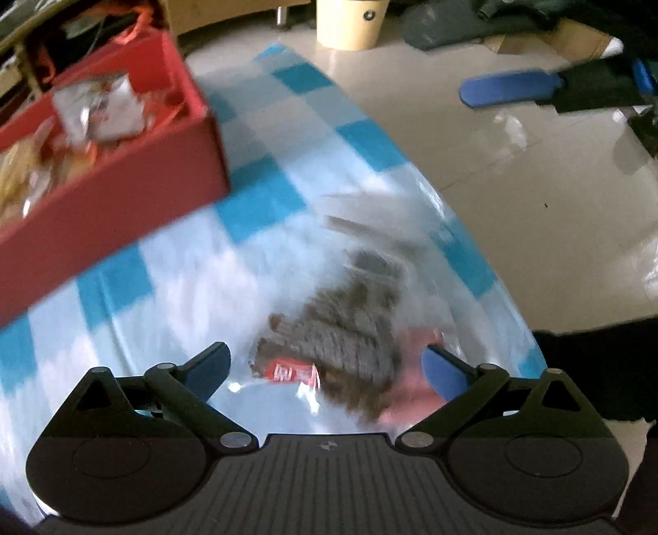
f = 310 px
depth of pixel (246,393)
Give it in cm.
approximately 14.5 cm
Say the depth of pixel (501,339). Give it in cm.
approximately 16.7 cm
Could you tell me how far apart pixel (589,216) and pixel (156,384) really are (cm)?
approximately 99.0 cm
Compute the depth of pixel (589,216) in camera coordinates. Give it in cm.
approximately 63.0 cm
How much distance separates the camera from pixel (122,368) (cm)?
approximately 14.0 cm
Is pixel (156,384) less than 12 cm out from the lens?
yep
